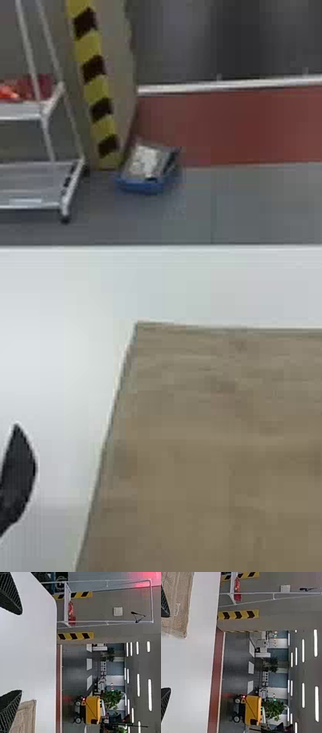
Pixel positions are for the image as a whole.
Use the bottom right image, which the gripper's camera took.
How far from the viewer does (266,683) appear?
526.54 inches

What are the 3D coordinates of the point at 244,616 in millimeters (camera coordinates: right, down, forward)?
(39, -540, 2203)

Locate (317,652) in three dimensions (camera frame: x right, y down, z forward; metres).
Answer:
(2.954, -0.015, 5.980)

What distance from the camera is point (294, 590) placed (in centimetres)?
207.9

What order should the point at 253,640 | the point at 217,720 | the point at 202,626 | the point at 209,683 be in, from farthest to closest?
the point at 253,640 → the point at 217,720 → the point at 209,683 → the point at 202,626

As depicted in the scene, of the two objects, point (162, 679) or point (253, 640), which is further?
point (253, 640)

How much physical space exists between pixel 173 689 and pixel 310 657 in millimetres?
7500

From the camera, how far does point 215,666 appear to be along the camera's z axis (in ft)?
9.344

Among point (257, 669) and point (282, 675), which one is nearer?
point (257, 669)

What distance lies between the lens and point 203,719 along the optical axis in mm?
426

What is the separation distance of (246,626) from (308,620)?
0.986m

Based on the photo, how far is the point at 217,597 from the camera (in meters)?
0.515

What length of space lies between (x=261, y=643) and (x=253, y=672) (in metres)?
1.810

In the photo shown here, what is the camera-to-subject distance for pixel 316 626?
8.273ft

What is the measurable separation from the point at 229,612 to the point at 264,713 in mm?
6036

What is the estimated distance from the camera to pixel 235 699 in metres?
4.390

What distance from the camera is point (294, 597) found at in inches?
77.84
